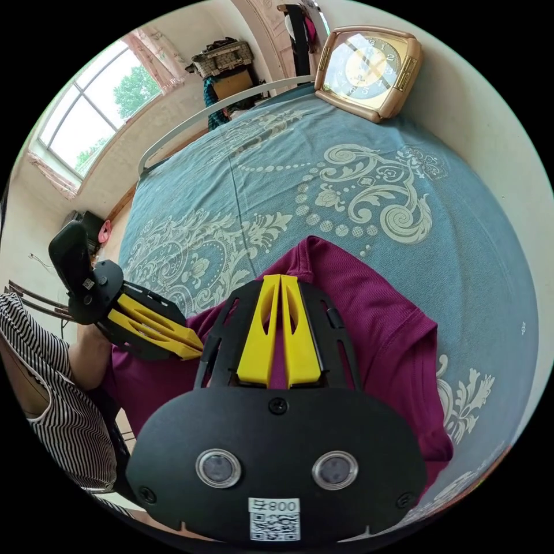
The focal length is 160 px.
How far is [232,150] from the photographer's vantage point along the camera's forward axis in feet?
1.350

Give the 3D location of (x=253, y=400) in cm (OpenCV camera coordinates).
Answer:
(-0.8, 4.0, 4.7)

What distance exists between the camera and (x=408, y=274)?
0.632 feet

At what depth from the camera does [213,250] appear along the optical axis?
30.3 centimetres

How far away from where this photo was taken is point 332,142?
30.9 cm

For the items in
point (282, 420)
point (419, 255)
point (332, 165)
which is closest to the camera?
point (282, 420)

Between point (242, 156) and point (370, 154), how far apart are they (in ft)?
1.117

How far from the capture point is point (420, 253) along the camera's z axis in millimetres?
193

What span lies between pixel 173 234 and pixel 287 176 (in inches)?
12.15

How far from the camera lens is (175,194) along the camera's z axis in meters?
0.421

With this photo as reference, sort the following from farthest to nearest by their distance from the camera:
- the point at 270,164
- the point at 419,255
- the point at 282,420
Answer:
1. the point at 270,164
2. the point at 419,255
3. the point at 282,420

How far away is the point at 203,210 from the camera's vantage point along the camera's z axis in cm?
34.9

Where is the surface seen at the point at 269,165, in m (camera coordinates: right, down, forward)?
(-0.016, -0.281, 0.335)

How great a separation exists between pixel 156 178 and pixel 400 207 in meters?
0.916

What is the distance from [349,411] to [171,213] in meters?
0.542

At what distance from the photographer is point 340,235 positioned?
24.1cm

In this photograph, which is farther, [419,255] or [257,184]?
[257,184]

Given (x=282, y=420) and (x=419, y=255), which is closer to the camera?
(x=282, y=420)

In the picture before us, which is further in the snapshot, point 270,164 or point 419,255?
point 270,164

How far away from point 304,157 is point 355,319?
36.3cm

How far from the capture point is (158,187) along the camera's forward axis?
49.1 centimetres

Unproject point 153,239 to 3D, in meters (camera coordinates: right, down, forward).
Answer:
(-0.356, -0.124, 0.381)

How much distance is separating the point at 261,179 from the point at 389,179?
276 mm
